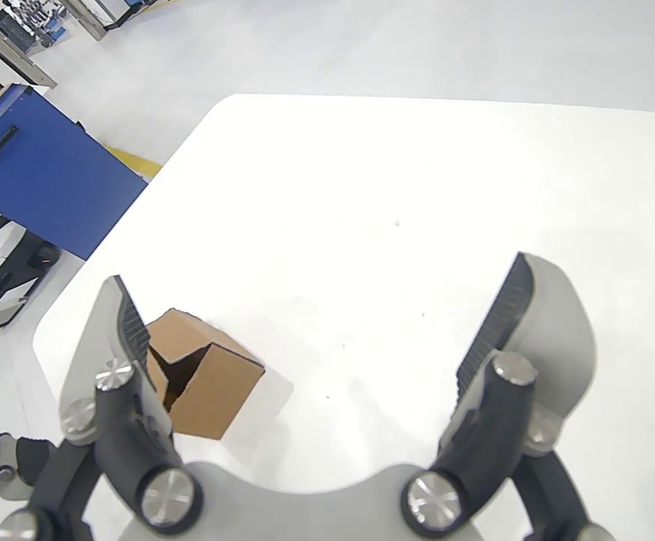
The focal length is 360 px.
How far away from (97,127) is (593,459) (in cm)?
405.3

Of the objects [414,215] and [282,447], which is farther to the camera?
[414,215]

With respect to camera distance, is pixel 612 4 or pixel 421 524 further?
pixel 612 4

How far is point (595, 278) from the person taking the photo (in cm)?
28.9

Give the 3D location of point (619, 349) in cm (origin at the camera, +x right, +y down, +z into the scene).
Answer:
(20.5, 5.5, 26.1)

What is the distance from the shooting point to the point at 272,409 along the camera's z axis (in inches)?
13.49

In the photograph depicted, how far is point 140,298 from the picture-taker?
0.504 metres

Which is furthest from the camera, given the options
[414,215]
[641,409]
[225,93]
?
[225,93]

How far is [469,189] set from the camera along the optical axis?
37.4 centimetres

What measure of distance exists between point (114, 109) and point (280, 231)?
12.300ft

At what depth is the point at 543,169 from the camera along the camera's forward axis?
351mm

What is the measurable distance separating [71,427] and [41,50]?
24.141ft

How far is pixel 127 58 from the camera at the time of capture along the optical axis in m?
3.996

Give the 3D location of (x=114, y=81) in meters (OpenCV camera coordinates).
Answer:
(-2.340, -2.135, 3.720)

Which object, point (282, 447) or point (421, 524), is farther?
point (282, 447)

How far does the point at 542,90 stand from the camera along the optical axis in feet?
4.215

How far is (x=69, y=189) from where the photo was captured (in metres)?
1.235

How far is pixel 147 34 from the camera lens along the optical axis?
424.5 cm

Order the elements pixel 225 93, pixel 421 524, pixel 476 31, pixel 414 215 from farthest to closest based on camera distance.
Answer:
pixel 225 93, pixel 476 31, pixel 414 215, pixel 421 524

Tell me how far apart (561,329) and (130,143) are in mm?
3155

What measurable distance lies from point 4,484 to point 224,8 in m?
4.294

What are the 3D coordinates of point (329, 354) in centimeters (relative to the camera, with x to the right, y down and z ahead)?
(0.7, 7.8, 34.7)

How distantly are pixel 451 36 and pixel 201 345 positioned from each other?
188.9 cm
